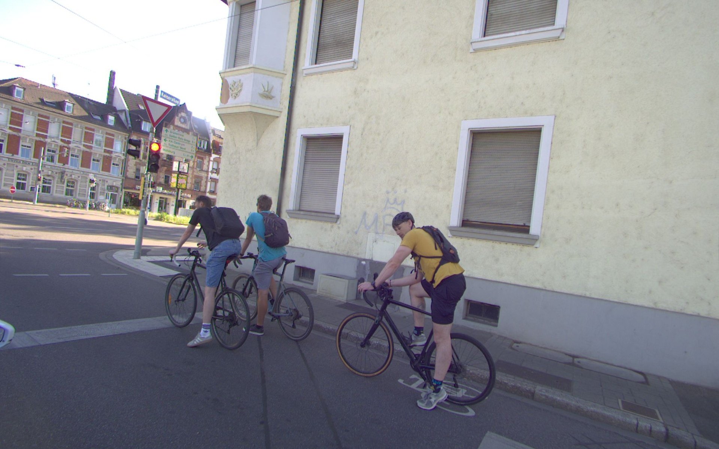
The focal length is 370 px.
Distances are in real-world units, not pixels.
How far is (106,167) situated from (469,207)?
60165 millimetres

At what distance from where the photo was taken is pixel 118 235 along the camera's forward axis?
16.2 metres

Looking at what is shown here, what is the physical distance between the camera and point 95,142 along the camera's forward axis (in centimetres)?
5122

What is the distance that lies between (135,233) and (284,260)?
1659 cm

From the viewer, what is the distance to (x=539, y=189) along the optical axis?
6.10m

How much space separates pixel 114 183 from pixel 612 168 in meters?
62.3

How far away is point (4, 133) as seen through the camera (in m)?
42.9

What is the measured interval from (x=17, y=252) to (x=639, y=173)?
42.1 ft

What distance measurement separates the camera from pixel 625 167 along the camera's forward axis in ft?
18.2

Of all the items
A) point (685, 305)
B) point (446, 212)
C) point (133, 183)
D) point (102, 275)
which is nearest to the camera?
point (685, 305)

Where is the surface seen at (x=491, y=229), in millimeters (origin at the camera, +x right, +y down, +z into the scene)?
(2340, -82, 6644)

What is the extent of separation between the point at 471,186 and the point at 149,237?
52.5ft

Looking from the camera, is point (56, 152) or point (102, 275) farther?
point (56, 152)

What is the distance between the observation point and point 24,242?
34.6 ft

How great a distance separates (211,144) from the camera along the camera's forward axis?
2635 inches

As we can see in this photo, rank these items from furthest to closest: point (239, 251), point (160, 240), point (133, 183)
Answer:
1. point (133, 183)
2. point (160, 240)
3. point (239, 251)

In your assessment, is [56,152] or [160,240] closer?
[160,240]

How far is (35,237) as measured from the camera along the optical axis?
38.8 ft

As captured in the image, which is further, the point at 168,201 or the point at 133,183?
the point at 168,201

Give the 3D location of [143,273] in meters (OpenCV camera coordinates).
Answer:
(-5.00, 0.86, 8.50)

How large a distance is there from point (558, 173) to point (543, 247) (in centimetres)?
117

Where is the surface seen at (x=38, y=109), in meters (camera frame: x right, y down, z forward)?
(-39.40, -14.67, 45.11)

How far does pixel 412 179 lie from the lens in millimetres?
7272
